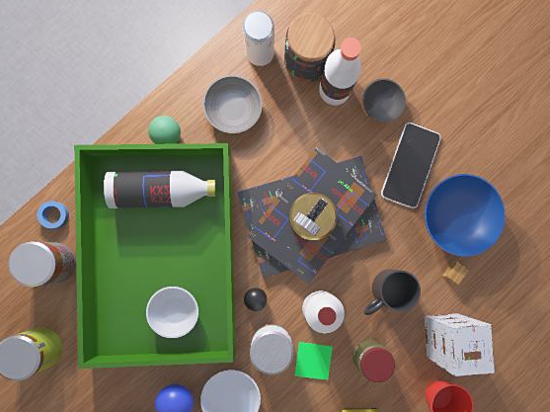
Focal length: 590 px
How far back from the lens is the mug located at (394,291)?
=> Around 109.5cm
From where this photo was taken, how far away is the can located at (259,38)?
=> Around 99.8cm
how far past the spot at pixel (240,404) is the spot at pixel (25,178), depth-wise
=> Around 87.3cm
Of the two, the spot at pixel (402,89) and the spot at pixel (75,140), which one is farther back?
=> The spot at pixel (75,140)
How far off is the mug located at (394,291) from the bowl located at (464,214)?
=> Around 20.1cm
What's the as-the-crow-flies distance from the can located at (259,38) to the spot at pixel (75,140)?
=> Around 114.3cm
How far away does the bowl located at (464,214) sit from the point where this was shot?
=> Around 110.7cm
Tell me the distance from the viewpoint to the spot at pixel (454,247).
=> Around 108.4cm
